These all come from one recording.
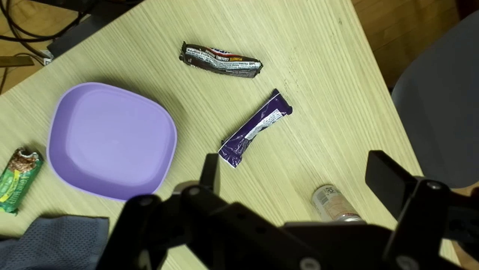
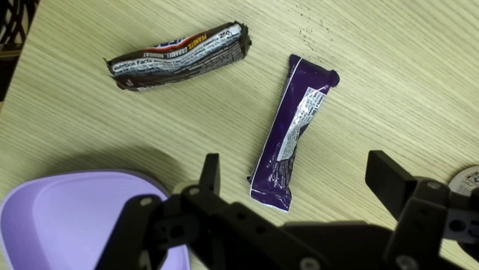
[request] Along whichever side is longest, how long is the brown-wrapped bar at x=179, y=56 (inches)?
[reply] ~4.8 inches
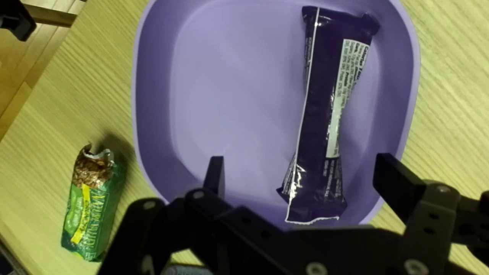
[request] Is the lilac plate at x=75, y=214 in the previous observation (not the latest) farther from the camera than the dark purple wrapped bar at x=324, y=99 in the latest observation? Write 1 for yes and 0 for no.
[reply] 1
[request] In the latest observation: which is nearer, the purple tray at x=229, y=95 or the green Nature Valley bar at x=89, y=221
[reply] the purple tray
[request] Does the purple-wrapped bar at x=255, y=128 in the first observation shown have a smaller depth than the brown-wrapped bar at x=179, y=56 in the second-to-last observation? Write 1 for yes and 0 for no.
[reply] 0
